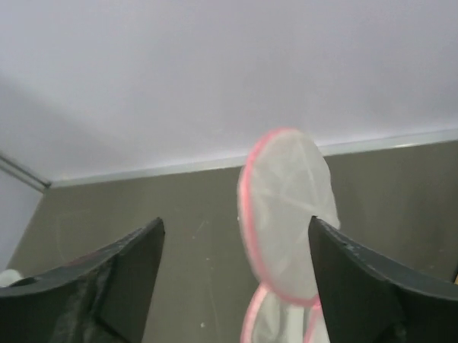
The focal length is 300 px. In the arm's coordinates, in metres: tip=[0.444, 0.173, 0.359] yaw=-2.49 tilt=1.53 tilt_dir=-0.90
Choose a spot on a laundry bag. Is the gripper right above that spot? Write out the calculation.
Laundry bag: at (294, 338)
Spot straight below the gripper: (321, 341)
Error right in the image ≈ -0.032 m
Error up in the image ≈ 0.001 m
Image right, in the arm's axes = (cos(yaw), sin(yaw)) = (cos(-2.49), sin(-2.49)) = (-0.795, -0.606)
Image up, in the arm's axes = (-sin(yaw), cos(yaw)) = (0.606, -0.795)
Move = error right × image right + error up × image up = -0.032 × (-0.795, -0.606) + 0.001 × (0.606, -0.795) = (0.026, 0.019) m
Target = tip + move = (0.444, 0.173) + (0.026, 0.019) = (0.470, 0.192) m
Distance to move = √(0.026² + 0.019²) = 0.032 m
Lined up (within 0.02 m)? 0.032 ≥ 0.02, so no
